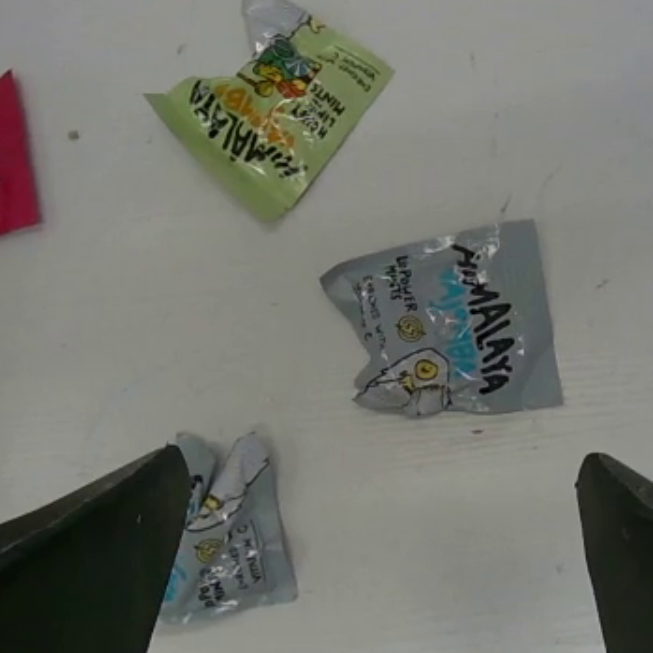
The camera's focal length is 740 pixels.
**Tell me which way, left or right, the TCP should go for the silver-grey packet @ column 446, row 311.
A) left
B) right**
B

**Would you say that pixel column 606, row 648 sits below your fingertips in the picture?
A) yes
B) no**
A

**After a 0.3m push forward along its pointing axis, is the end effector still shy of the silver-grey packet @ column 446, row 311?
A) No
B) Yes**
A

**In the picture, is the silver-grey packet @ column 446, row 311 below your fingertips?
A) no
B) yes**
A

